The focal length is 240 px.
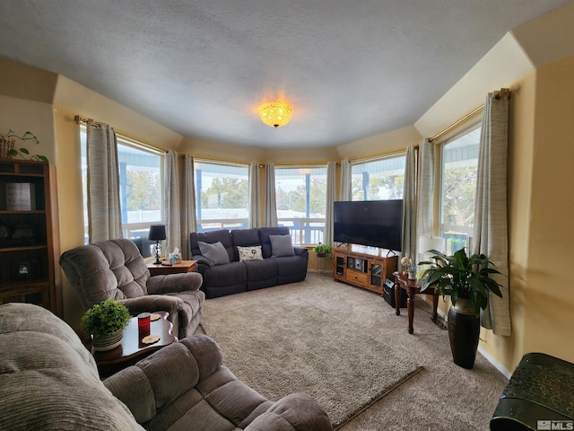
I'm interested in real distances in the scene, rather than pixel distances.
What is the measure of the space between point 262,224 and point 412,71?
152 inches

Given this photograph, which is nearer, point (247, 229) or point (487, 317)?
point (487, 317)

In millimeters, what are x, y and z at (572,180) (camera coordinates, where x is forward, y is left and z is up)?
(1648, -1967, 238)

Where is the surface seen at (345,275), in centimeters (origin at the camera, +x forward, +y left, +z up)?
(441, -108, -110)

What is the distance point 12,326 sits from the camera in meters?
0.79

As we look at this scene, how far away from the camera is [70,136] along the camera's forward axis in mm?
2609

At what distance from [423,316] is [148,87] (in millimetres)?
4210

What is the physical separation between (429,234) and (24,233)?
15.2 feet

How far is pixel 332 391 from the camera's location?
1.83m

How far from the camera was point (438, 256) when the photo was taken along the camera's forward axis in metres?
2.36

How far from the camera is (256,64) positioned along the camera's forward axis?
205cm

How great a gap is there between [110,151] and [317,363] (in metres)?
3.33

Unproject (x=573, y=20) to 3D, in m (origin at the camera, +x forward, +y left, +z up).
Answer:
(1.50, -1.80, 1.22)

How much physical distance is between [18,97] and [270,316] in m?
3.45

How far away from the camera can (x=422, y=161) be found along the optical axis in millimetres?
3514

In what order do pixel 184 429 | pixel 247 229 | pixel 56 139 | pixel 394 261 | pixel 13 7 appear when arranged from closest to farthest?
pixel 184 429 < pixel 13 7 < pixel 56 139 < pixel 394 261 < pixel 247 229

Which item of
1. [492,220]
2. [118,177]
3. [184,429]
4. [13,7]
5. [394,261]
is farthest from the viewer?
[394,261]

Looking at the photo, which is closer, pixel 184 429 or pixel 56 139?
pixel 184 429

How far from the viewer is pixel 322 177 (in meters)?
5.28

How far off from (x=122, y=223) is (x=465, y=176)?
4.55m

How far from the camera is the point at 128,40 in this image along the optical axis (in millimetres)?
1774

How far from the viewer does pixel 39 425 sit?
449 millimetres

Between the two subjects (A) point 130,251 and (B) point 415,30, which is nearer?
(B) point 415,30
